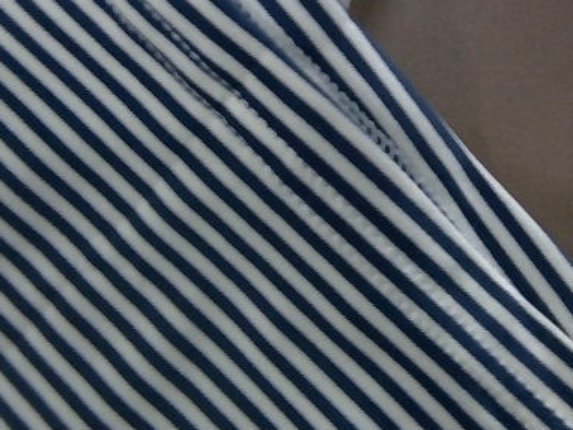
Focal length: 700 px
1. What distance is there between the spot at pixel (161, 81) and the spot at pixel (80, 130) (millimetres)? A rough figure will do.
21 mm
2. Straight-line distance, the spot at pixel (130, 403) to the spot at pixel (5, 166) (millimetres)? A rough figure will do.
58 mm
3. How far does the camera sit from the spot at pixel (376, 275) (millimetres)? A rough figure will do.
148 mm
